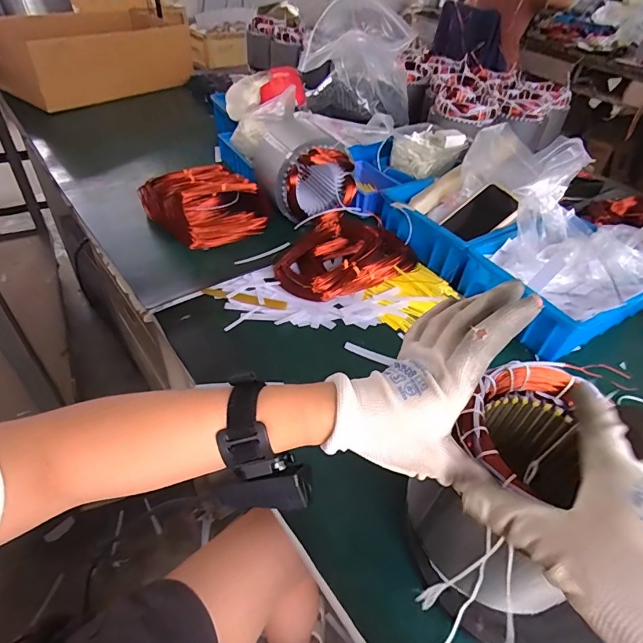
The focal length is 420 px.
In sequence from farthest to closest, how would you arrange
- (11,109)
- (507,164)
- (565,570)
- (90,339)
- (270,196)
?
(90,339)
(11,109)
(507,164)
(270,196)
(565,570)

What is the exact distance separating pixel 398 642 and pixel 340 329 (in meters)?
0.368

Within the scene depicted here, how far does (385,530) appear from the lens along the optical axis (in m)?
0.415

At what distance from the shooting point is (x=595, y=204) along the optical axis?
3.235 feet

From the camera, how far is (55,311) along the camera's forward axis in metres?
1.613

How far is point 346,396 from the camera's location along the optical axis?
0.941ft

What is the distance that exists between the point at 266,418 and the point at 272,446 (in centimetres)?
2.3

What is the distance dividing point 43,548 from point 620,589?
4.266 ft

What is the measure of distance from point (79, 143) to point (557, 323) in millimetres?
1405

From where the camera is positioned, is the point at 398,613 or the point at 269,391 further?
the point at 398,613

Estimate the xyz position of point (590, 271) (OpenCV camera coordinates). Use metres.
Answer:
(0.402, -0.075, 0.630)

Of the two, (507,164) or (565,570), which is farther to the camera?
(507,164)

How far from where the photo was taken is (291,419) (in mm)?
291

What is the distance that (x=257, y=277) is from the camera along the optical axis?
0.671m

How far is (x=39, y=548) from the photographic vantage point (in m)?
1.066

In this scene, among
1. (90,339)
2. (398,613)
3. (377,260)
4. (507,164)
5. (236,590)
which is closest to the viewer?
(398,613)

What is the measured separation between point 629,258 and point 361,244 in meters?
0.397

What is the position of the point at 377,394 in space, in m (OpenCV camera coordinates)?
(0.038, 0.050, 0.288)

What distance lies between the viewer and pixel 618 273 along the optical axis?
609 millimetres

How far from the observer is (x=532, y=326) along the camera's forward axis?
0.578 m

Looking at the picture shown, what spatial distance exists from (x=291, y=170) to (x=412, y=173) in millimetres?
294

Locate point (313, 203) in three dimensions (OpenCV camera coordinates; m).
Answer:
(-0.014, -0.218, 0.781)

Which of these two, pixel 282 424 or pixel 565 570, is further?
pixel 282 424
